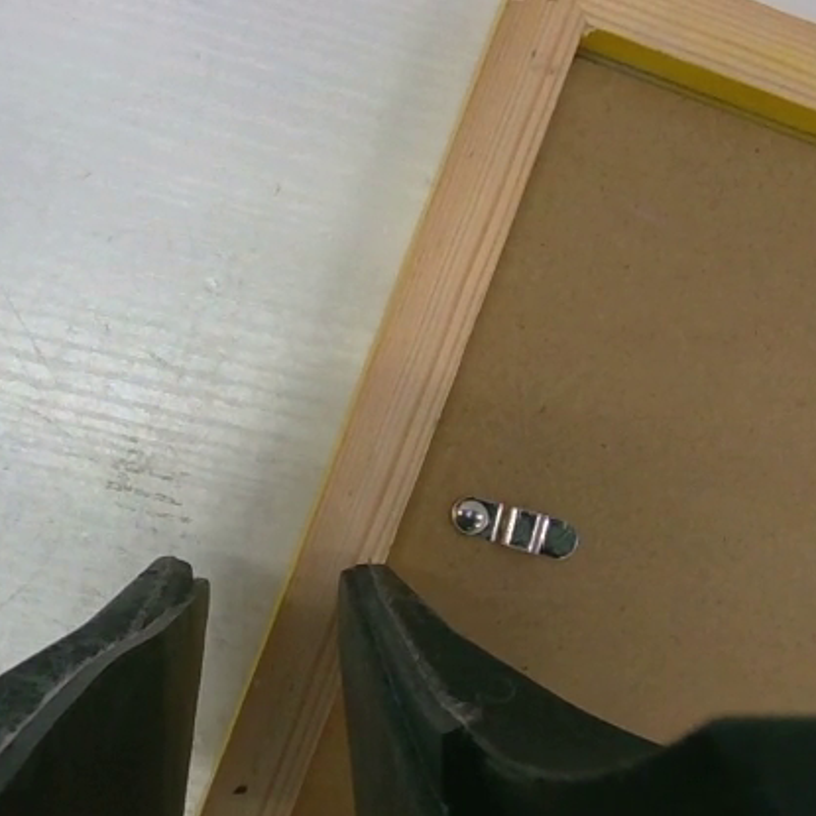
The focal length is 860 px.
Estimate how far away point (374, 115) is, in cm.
17.0
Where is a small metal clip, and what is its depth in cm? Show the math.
Position in the image: (512, 527)
Endpoints: (453, 510), (576, 545)
Size in the image = √((576 - 453)² + (545 - 510)²) = 128 px
Actual size ≈ 2.5 cm
Depth = focal length × actual size / size in the image = 860 × 2.5 / 128 = 16.8 cm
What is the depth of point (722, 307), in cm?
16.6
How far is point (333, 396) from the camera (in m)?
0.171
